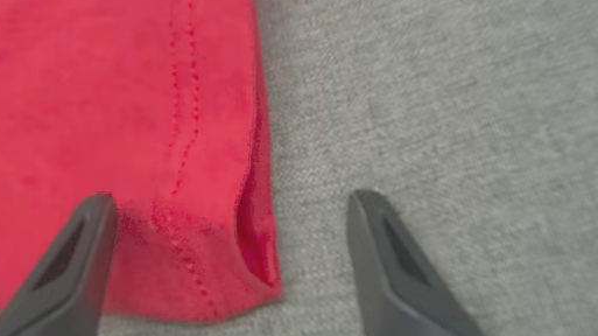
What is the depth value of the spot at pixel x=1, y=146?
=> 13.2 cm
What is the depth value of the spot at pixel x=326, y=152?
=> 10.4 cm
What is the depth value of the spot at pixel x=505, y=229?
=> 8.9 cm
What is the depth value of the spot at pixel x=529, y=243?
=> 8.8 cm
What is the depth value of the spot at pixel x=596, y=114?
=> 9.3 cm
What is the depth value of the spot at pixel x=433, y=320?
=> 7.4 cm
